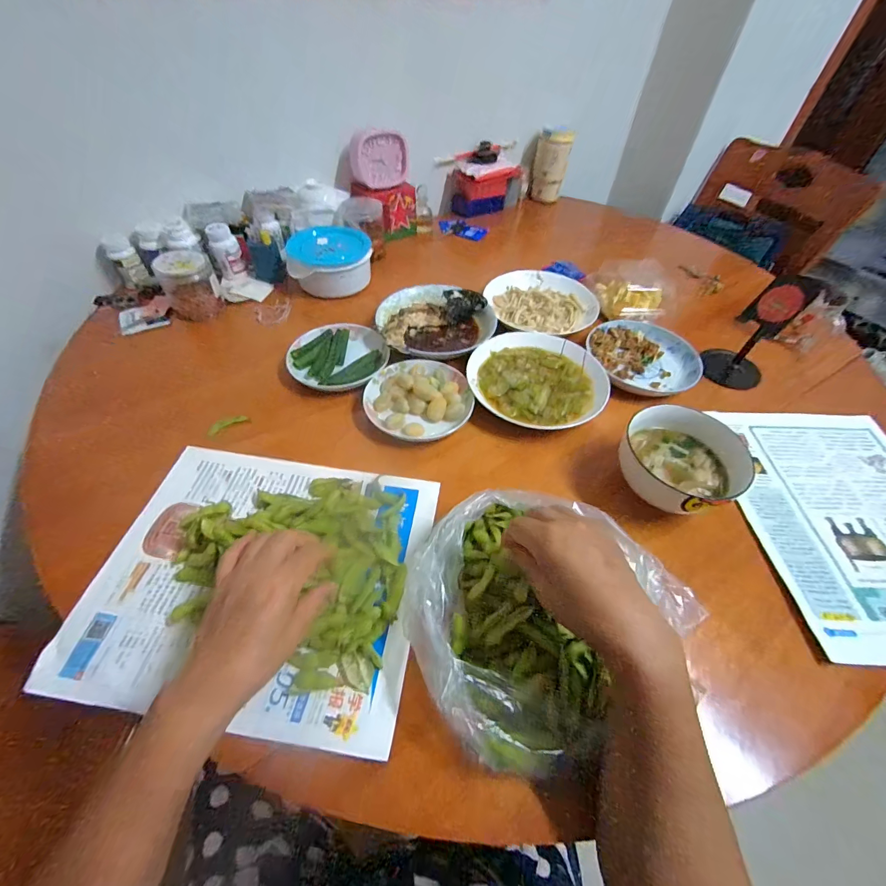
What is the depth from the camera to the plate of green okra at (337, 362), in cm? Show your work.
Opposite edges: (286, 370), (388, 347)
True size parallel to the image plane: about 16.5 cm
Apparent size = sqrt((388 - 286)^2 + (370 - 347)^2) = 105 px
Focal length: about 390 px
Depth = focal length * true size / apparent size = 390 * 16.5 / 105 = 61.3 cm
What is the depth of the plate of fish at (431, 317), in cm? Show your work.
Opposite edges: (374, 322), (497, 322)
True size parallel to the image plane: about 21.0 cm
Apparent size = 497 - 374 = 123 px
Depth = focal length * true size / apparent size = 390 * 21.0 / 123 = 66.6 cm
